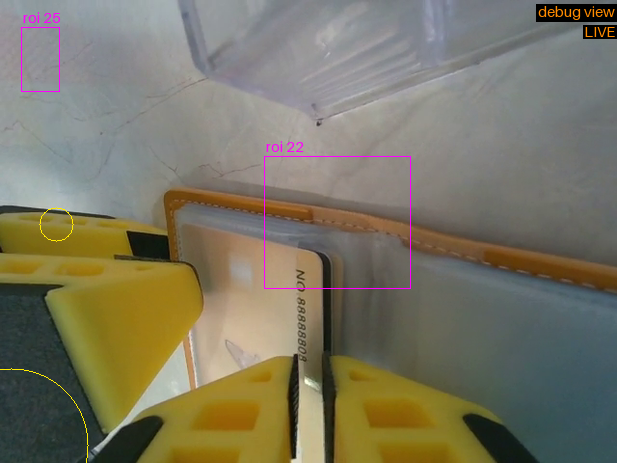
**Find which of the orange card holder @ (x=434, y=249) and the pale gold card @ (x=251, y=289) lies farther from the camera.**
The pale gold card.

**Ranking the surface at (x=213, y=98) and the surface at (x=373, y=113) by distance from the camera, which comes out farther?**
The surface at (x=213, y=98).

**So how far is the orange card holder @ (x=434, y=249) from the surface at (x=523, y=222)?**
Around 1.8 centimetres.

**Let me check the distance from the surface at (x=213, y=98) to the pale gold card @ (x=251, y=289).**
Around 5.7 centimetres.

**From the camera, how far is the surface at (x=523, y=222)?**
Around 7.1 centimetres.

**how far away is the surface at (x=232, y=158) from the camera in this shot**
Around 11.3 centimetres.

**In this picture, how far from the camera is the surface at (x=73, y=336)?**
Around 7.8 centimetres.

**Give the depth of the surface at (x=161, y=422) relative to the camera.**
Around 6.2 centimetres.

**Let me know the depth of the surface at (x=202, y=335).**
Around 13.0 centimetres.

